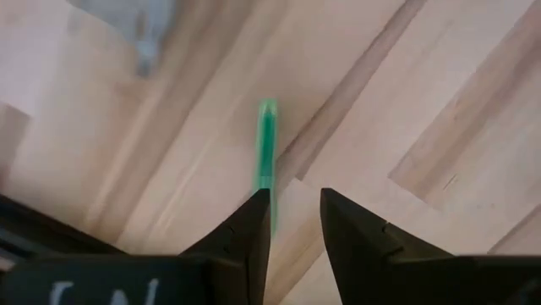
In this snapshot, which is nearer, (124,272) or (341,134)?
(124,272)

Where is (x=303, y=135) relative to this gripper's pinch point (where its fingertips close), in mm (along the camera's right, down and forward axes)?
(7, -30, 45)

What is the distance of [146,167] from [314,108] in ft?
0.337

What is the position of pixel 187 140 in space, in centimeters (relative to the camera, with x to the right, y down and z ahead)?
(-4.9, -0.8, 15.5)

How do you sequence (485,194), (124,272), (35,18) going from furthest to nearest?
(485,194)
(35,18)
(124,272)

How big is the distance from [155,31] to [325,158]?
0.368 feet

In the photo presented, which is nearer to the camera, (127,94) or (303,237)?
(127,94)

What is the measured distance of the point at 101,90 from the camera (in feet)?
0.476

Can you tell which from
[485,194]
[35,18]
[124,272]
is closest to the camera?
[124,272]

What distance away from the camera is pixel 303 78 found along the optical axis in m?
0.145

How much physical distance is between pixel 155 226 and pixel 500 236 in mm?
223

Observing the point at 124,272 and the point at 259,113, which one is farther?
the point at 259,113

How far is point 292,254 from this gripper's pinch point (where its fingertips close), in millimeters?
84

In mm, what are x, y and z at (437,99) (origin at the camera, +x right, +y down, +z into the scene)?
(90, -30, 149)

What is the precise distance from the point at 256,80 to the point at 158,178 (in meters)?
0.082

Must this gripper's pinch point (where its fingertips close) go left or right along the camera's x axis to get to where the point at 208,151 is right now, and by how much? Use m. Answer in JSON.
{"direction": "left", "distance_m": 0.047}

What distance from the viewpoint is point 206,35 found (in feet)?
0.452

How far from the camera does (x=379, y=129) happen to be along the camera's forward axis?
154mm

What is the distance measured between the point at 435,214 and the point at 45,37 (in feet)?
0.789

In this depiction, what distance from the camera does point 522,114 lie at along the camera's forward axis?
0.152 metres

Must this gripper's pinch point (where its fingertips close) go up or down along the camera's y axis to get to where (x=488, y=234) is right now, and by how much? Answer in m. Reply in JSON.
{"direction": "down", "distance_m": 0.032}

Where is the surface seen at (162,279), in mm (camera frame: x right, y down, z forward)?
(-14, 16, 35)

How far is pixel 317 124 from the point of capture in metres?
0.153

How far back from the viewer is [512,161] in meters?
0.160

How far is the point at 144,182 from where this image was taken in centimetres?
16.3

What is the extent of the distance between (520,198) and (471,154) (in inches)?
1.85

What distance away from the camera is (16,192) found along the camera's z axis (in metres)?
0.164
